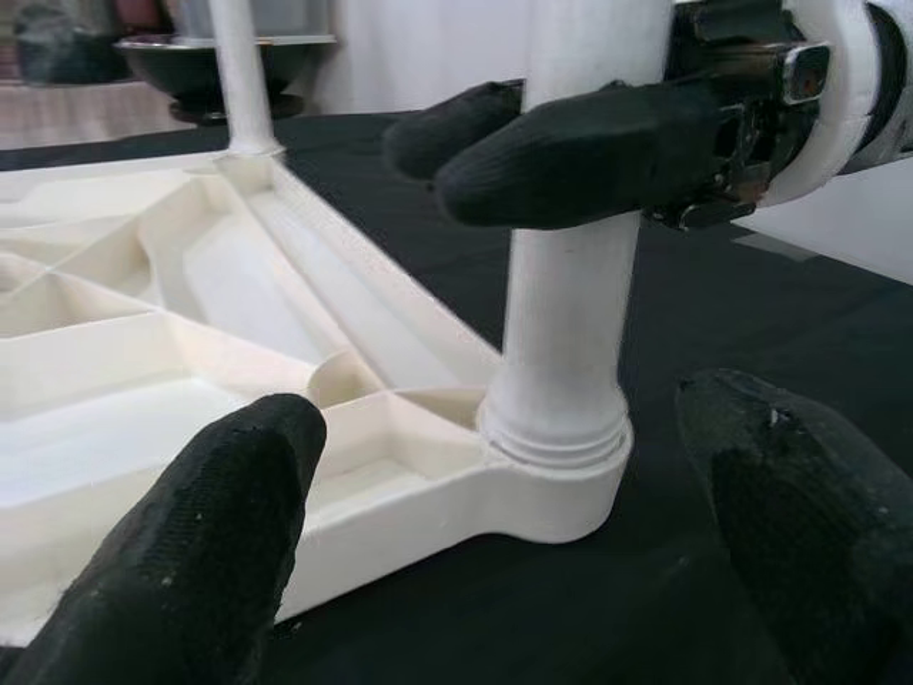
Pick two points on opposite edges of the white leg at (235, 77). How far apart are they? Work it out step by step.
Physical size ~ 3.2 cm
Endpoints: (221, 79), (261, 74)
Size in the image = sqrt((261 - 221)**2 + (79 - 74)**2) = 40 px
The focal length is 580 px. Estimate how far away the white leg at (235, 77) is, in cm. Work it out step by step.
Depth = focal length * physical size / size in the image = 580 * 3.2 / 40 = 46.4 cm
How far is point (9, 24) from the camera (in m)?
0.945
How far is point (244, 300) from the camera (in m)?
0.316
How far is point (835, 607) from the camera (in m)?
0.064
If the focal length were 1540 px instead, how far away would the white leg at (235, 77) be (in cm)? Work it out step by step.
Depth = focal length * physical size / size in the image = 1540 * 3.2 / 40 = 123.2 cm
